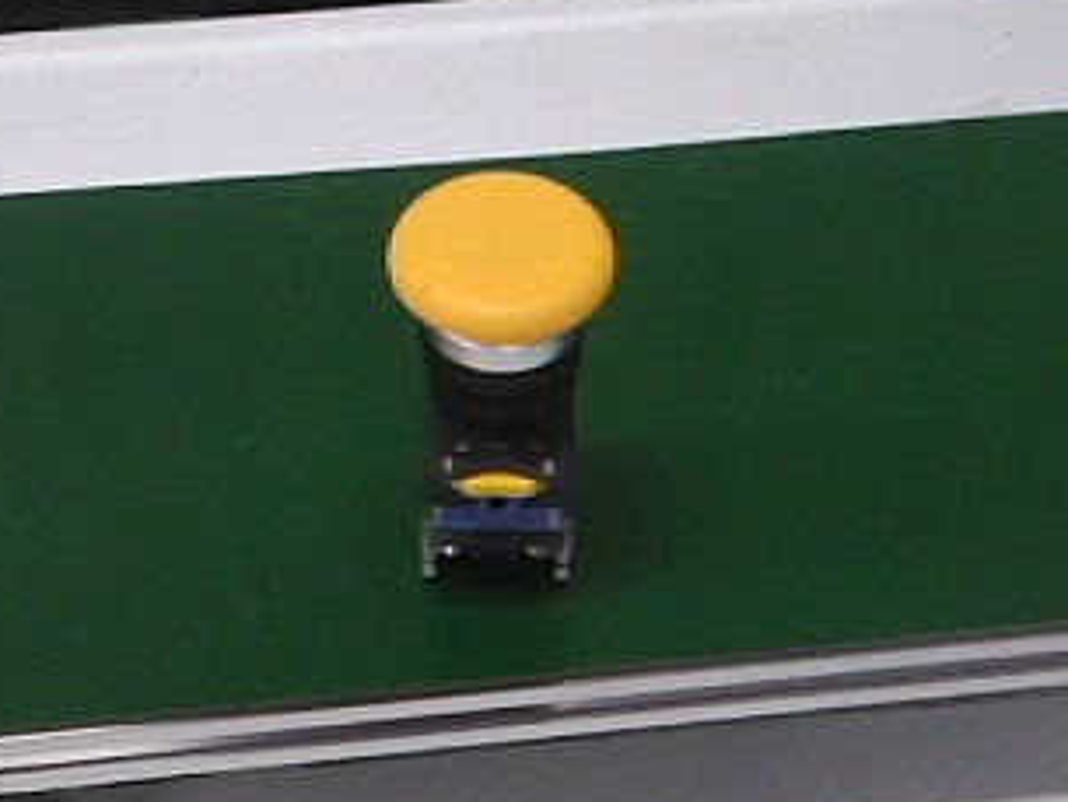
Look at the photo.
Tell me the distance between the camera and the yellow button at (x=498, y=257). about 29.7 centimeters
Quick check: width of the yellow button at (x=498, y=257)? about 3.9 centimeters
